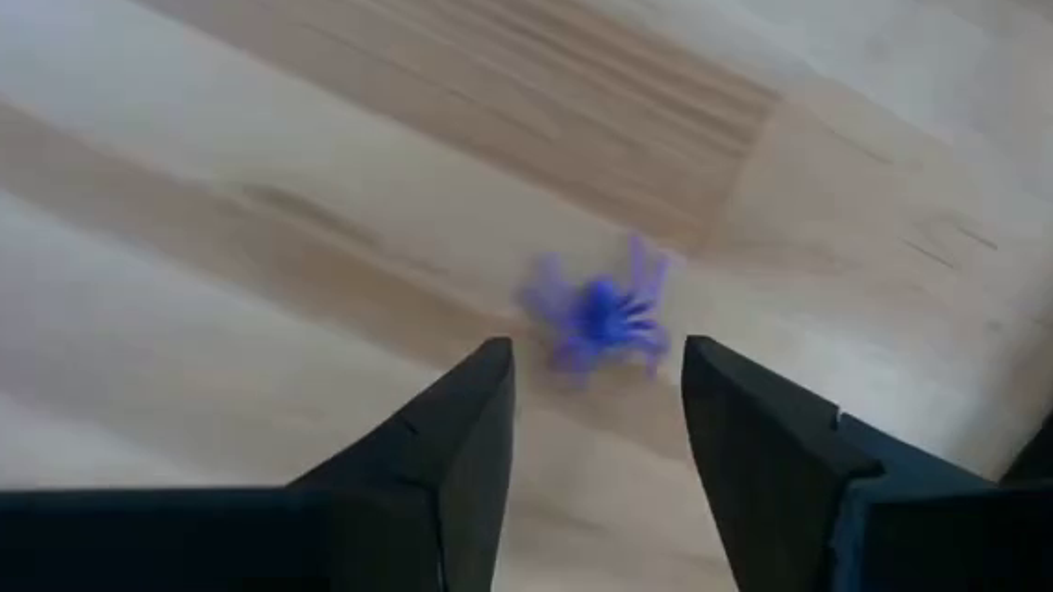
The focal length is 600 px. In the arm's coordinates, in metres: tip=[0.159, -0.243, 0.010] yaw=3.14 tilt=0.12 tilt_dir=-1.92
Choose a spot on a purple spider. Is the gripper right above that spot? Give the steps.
Purple spider: pixel (598, 313)
Where the gripper would land: (595, 323)
Gap right in the picture: about 0.001 m
Gap up in the picture: about 0.002 m
Picture right, in the arm's axes = (cos(yaw), sin(yaw)) = (cos(3.14), sin(3.14)) = (-1.000, 0.002)
Picture up, in the arm's axes = (-sin(yaw), cos(yaw)) = (-0.002, -1.000)
Move = gap right * picture right + gap up * picture up = 0.001 * (-1.000, 0.002) + 0.002 * (-0.002, -1.000) = (-0.001, -0.002) m
Goal = tip + move = (0.159, -0.243) + (-0.001, -0.002) = (0.158, -0.245) m
Length of the move = sqrt((-0.001)^2 + (-0.002)^2) = 0.002 m
Lined up (within 0.02 m)? 0.002 < 0.02, so yes
